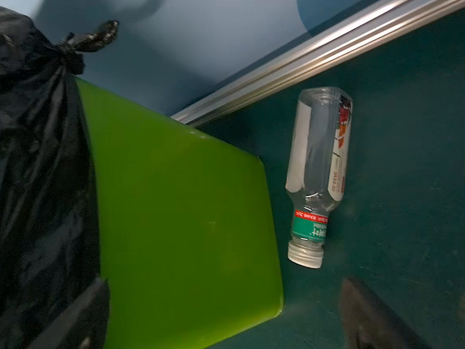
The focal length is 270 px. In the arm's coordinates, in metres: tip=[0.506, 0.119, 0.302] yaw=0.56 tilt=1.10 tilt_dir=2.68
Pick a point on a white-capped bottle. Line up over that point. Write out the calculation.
White-capped bottle: pixel (324, 111)
Spot straight below the gripper: (412, 269)
Error right in the picture ~ -0.041 m
Error up in the picture ~ 0.165 m
Picture right, in the arm's axes = (cos(yaw), sin(yaw)) = (cos(0.56), sin(0.56)) = (0.847, 0.531)
Picture up, in the arm's axes = (-sin(yaw), cos(yaw)) = (-0.531, 0.847)
Move = error right * picture right + error up * picture up = -0.041 * (0.847, 0.531) + 0.165 * (-0.531, 0.847) = (-0.122, 0.118) m
Goal = tip + move = (0.506, 0.119) + (-0.122, 0.118) = (0.384, 0.237) m
Distance to move = sqrt((-0.122)**2 + 0.118**2) = 0.170 m
Lined up already (within 0.02 m)? 0.170 >= 0.02, so no
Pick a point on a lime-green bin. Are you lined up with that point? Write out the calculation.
Lime-green bin: pixel (189, 260)
Spot straight below the gripper: (412, 269)
Error right in the picture ~ -0.158 m
Error up in the picture ~ 0.009 m
Picture right, in the arm's axes = (cos(yaw), sin(yaw)) = (cos(0.56), sin(0.56)) = (0.847, 0.531)
Picture up, in the arm's axes = (-sin(yaw), cos(yaw)) = (-0.531, 0.847)
Move = error right * picture right + error up * picture up = -0.158 * (0.847, 0.531) + 0.009 * (-0.531, 0.847) = (-0.139, -0.076) m
Goal = tip + move = (0.506, 0.119) + (-0.139, -0.076) = (0.367, 0.043) m
Distance to move = sqrt((-0.139)**2 + (-0.076)**2) = 0.158 m
Lined up (within 0.02 m)? 0.158 >= 0.02, so no
